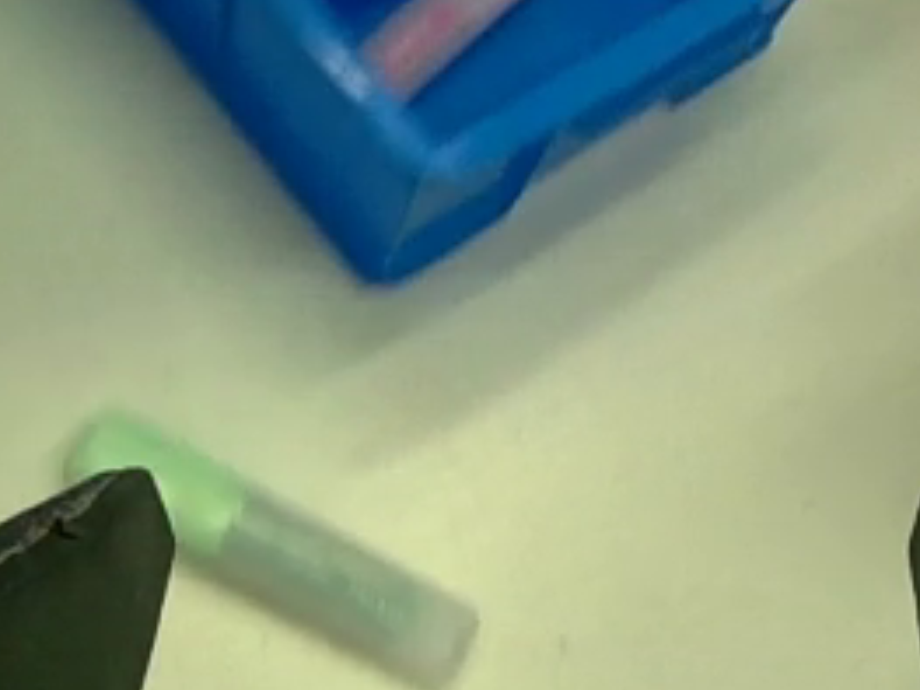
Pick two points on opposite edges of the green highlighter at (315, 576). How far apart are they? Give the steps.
True span ≈ 12.0 cm
Edges: (77, 441), (463, 661)
Span in pixels = √((463 - 77)² + (661 - 441)²) = 444 px
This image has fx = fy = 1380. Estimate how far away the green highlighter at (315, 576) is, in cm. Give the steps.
Depth = focal length · true span / span in pixels = 1380 · 12.0 / 444 = 37.3 cm
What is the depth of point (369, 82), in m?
0.34
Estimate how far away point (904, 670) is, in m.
0.42
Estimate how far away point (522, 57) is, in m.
0.46
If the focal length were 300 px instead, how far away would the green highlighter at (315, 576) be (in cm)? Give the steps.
Depth = focal length · true span / span in pixels = 300 · 12.0 / 444 = 8.1 cm
